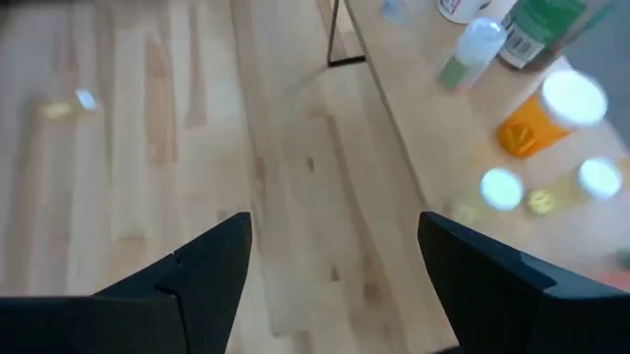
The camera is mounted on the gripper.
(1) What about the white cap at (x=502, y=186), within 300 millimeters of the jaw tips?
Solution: Yes.
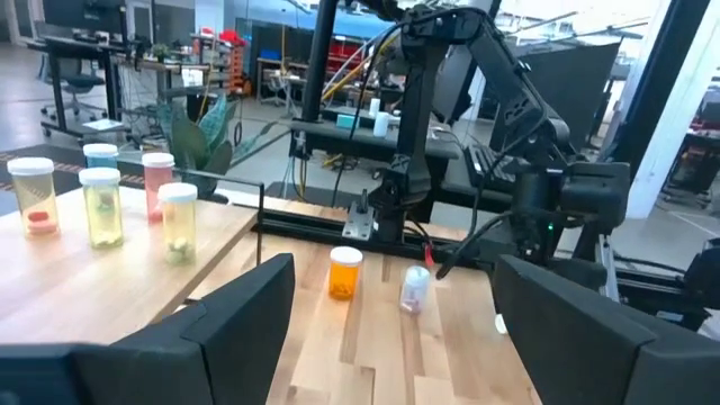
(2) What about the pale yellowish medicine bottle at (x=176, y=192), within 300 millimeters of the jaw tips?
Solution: Yes.
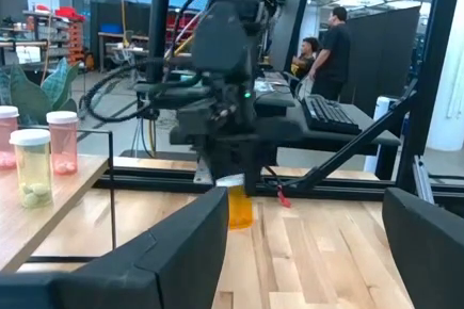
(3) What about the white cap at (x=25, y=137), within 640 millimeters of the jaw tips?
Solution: Yes.
